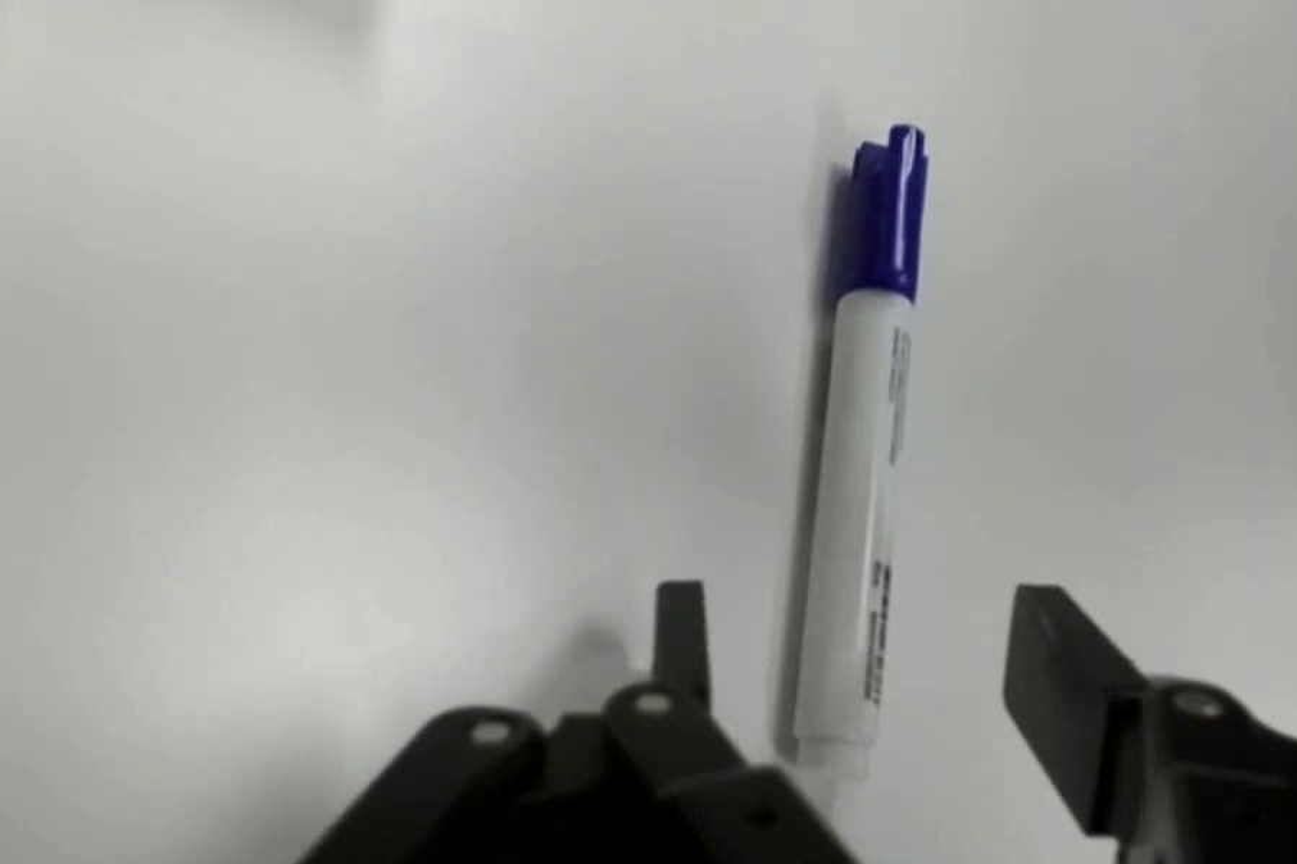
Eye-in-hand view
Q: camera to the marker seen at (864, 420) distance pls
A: about 21 cm
